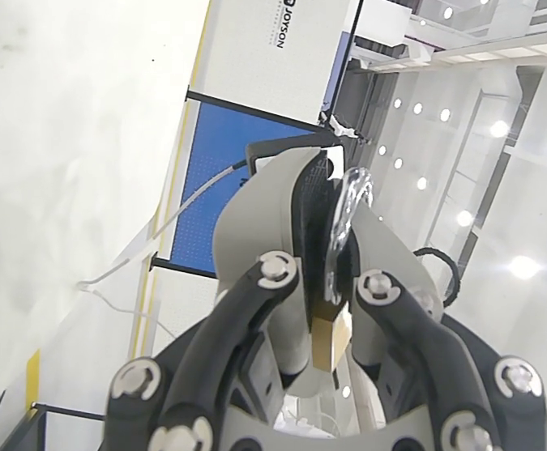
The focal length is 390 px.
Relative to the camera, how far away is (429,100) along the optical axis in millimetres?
6524

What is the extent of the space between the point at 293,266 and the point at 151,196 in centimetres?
55.3

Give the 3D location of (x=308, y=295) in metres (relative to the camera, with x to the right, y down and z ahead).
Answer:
(0.010, 0.021, 0.117)

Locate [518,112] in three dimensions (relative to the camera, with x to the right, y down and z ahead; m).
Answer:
(3.569, -1.635, 5.074)

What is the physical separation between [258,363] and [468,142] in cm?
659.7

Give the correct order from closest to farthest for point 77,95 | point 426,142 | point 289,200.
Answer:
point 289,200 < point 77,95 < point 426,142

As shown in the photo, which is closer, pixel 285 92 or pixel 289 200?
pixel 289 200

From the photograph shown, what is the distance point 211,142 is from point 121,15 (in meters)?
2.876

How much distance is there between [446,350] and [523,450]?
0.020m

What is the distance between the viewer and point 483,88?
5517 millimetres

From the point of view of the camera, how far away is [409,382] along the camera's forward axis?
0.078 m

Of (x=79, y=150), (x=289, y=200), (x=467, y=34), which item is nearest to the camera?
(x=289, y=200)

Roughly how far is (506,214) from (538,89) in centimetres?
186.2

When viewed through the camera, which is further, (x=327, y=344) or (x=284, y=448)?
(x=327, y=344)

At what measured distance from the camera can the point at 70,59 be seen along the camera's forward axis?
261mm

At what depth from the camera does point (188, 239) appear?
344.4 cm

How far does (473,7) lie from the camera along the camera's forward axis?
17.746 ft

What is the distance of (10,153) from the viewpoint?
0.784 ft

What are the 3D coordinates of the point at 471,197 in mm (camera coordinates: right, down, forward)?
(3090, -413, 5696)

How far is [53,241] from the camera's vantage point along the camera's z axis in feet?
1.119

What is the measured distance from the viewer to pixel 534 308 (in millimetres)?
4666

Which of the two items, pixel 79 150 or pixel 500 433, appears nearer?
pixel 500 433

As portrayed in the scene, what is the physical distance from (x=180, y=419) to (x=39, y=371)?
2.360 meters
